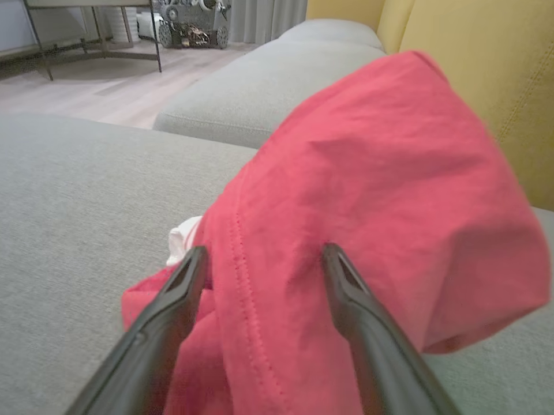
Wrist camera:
From this vantage point, how far off is the surface at (536, 94)?
The distance between the camera and the surface at (536, 94) comes out to 37.8 centimetres.
farther from camera: the surface at (17, 34) or the surface at (254, 392)?
Measured from the camera, the farther of the surface at (17, 34) and the surface at (254, 392) is the surface at (17, 34).
which one is more distant the surface at (403, 342) or the surface at (422, 164)
Of the pair the surface at (403, 342) and the surface at (422, 164), the one farther out is the surface at (422, 164).
What is the Euclidean distance between the surface at (116, 42) and the surface at (67, 372)?
The distance of the surface at (116, 42) from the surface at (67, 372) is about 351.9 centimetres.
